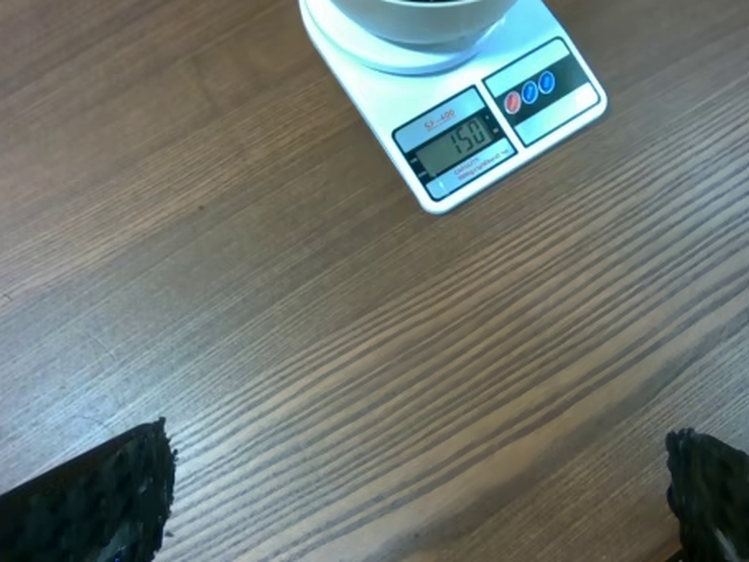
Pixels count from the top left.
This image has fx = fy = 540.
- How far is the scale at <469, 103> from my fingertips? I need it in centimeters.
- approximately 29.6 centimeters
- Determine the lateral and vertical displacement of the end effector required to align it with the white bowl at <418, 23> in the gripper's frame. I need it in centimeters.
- 0.8 centimeters left; 6.3 centimeters up
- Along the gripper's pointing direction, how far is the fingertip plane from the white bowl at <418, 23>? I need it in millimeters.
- approximately 252 millimeters
